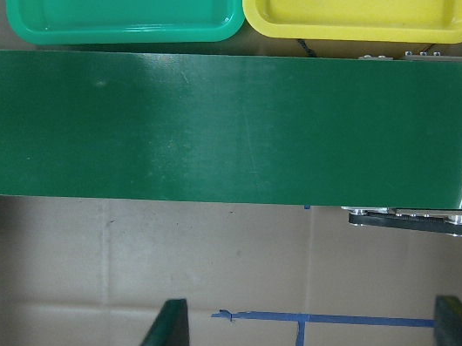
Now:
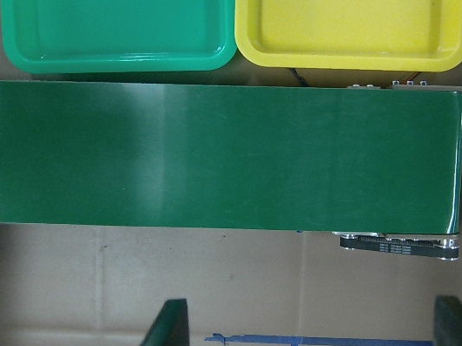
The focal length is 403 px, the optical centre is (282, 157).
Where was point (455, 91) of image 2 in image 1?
out of view
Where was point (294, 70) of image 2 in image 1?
[302, 41]
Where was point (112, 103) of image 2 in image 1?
[117, 73]
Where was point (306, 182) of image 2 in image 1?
[316, 155]
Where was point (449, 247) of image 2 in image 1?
[460, 224]
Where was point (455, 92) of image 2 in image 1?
out of view
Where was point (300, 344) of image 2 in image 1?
[307, 322]
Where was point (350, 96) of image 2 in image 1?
[362, 67]
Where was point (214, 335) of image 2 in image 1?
[220, 311]
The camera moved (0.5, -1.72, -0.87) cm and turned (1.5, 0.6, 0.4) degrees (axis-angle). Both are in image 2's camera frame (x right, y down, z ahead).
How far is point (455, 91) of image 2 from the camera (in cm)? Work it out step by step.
Same point in image 1: out of view, so can't triangulate
Estimated depth ≈ 41.3 cm
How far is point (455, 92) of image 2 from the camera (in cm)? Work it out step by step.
Same point in image 1: out of view, so can't triangulate
Estimated depth ≈ 41.2 cm
